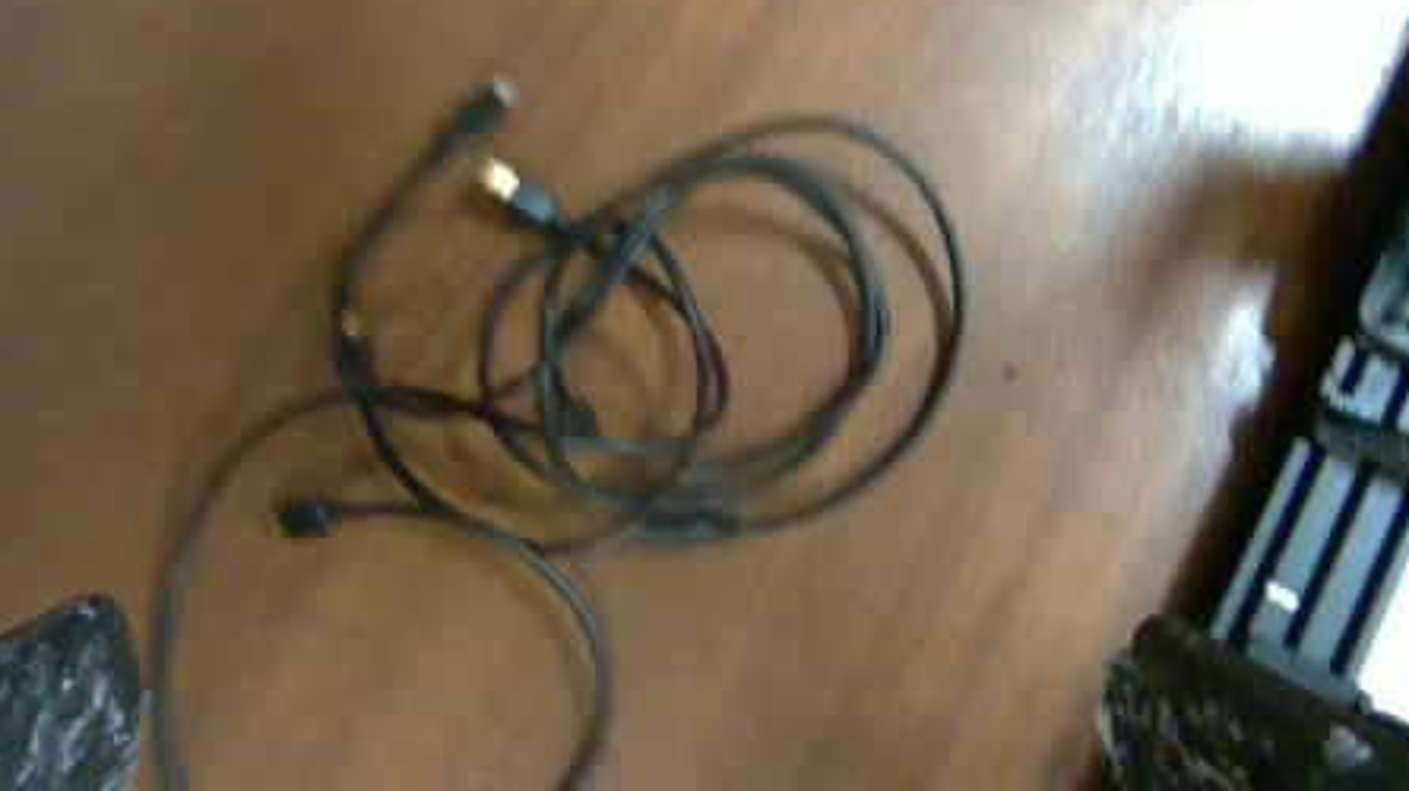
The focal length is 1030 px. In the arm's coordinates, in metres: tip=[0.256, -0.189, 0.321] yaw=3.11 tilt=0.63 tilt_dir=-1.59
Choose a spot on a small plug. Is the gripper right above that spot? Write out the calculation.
Small plug: at (524, 197)
Where the gripper would land: (648, 524)
Offset right in the image ≈ -0.054 m
Offset up in the image ≈ 0.134 m
Image right, in the arm's axes = (cos(yaw), sin(yaw)) = (cos(3.11), sin(3.11)) = (-1.000, 0.032)
Image up, in the arm's axes = (-sin(yaw), cos(yaw)) = (-0.032, -1.000)
Move = offset right × image right + offset up × image up = -0.054 × (-1.000, 0.032) + 0.134 × (-0.032, -1.000) = (0.050, -0.136) m
Goal = tip + move = (0.256, -0.189) + (0.050, -0.136) = (0.306, -0.325) m
Length of the move = √(0.050² + (-0.136)²) = 0.145 m
Lined up (within 0.02 m)? 0.145 ≥ 0.02, so no
